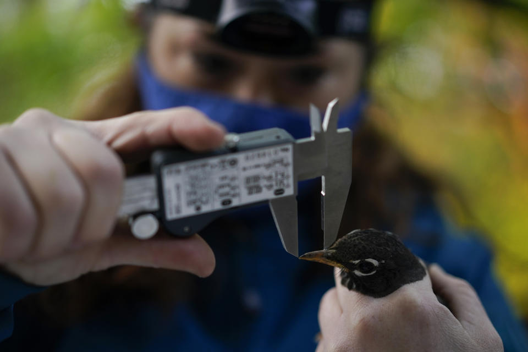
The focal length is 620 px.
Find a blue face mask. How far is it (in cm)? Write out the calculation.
Location: (232, 108)
Edges: (140, 90), (355, 125)
Apparent span = sqrt((355 - 140)**2 + (125 - 90)**2) = 218 px
Physical span ~ 18.9 cm
Depth = focal length * physical span / apparent span = 620 * 18.9 / 218 = 53.8 cm
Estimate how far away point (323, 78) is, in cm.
58.3
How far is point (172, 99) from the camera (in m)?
0.54
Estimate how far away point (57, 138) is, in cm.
27.0
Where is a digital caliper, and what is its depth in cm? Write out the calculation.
Location: (244, 181)
Edges: (122, 204), (351, 160)
Apparent span = sqrt((351 - 122)**2 + (204 - 160)**2) = 233 px
Physical span ~ 11.2 cm
Depth = focal length * physical span / apparent span = 620 * 11.2 / 233 = 29.8 cm
